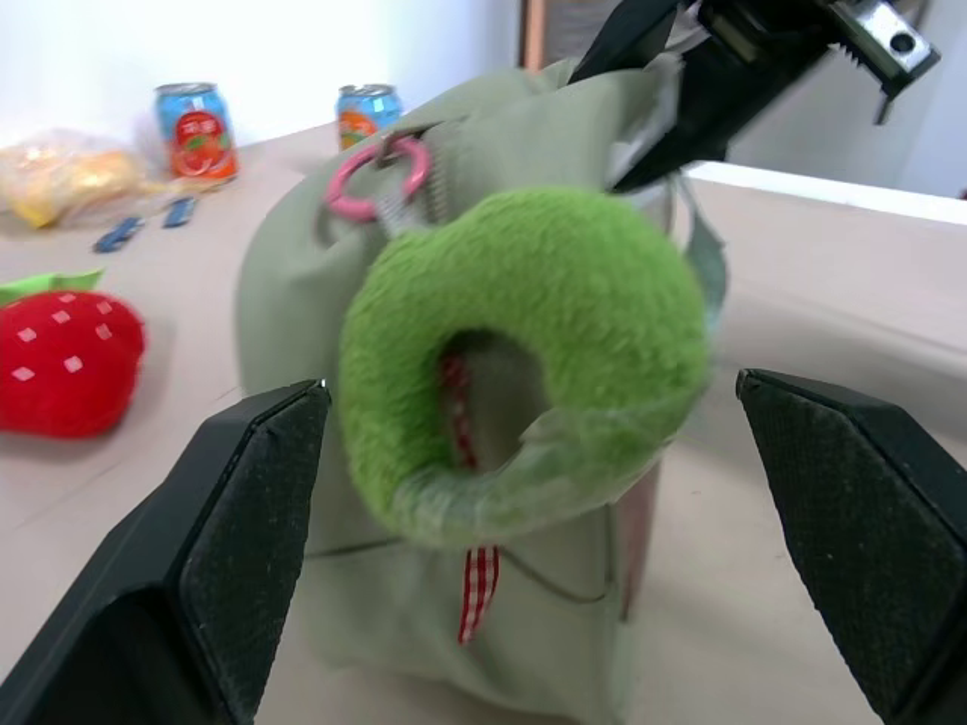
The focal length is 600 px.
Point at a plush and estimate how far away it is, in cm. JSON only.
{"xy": [562, 271], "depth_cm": 8.9}
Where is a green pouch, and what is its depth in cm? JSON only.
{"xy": [408, 620], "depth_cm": 14.6}
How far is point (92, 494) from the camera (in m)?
0.26
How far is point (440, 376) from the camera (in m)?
0.11
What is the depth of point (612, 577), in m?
0.13
